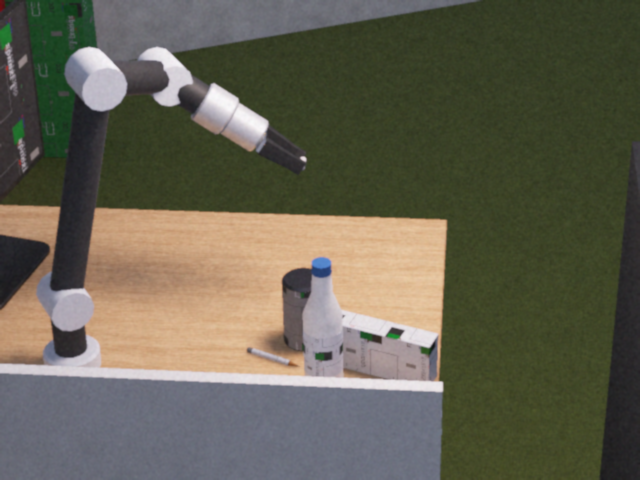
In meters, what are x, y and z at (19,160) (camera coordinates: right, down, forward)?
(-0.527, -0.139, 2.877)

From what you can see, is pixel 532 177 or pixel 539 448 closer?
pixel 539 448

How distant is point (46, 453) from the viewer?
2.27 m

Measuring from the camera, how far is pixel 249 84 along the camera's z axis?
17.465ft

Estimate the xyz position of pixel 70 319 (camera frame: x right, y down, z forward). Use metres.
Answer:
(-0.380, 0.121, 2.501)

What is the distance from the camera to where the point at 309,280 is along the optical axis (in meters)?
2.57

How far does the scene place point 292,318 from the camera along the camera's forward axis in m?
2.58

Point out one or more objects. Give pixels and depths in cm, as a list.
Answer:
- bottle [322,325]: 243.6 cm

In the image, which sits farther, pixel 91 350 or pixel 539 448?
pixel 539 448

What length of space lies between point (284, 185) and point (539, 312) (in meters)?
0.94

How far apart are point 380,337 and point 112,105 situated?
1.781 feet

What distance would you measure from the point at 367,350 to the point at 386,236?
404mm

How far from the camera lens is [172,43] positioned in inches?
216.98

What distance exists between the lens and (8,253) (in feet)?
9.36

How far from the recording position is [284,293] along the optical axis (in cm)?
256.9

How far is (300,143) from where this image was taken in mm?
4988

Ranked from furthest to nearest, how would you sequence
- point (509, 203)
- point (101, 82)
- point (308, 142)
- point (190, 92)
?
point (308, 142) → point (509, 203) → point (190, 92) → point (101, 82)

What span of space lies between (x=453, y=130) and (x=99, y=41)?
4.071 ft
